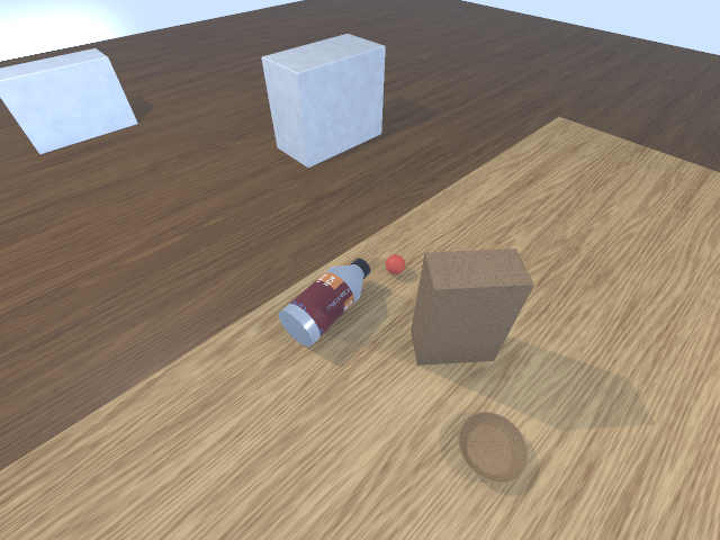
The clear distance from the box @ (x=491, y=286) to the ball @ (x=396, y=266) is 0.098 m.
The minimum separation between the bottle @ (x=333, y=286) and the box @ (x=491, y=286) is 0.081 m.
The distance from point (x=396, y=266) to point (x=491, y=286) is 0.209 m.
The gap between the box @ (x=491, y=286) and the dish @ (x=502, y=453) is 0.069 m.
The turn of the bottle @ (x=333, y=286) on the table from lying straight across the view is 52°.
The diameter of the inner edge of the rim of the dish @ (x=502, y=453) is 0.070 m.
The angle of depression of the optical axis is 47°.
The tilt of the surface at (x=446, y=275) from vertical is 90°.
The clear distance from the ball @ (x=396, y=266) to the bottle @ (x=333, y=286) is 0.033 m.
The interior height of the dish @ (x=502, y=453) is 0.010 m.
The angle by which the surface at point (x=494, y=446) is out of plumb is 90°.
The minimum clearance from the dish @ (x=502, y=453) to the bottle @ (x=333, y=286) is 0.196 m.
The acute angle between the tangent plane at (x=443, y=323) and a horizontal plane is 90°.
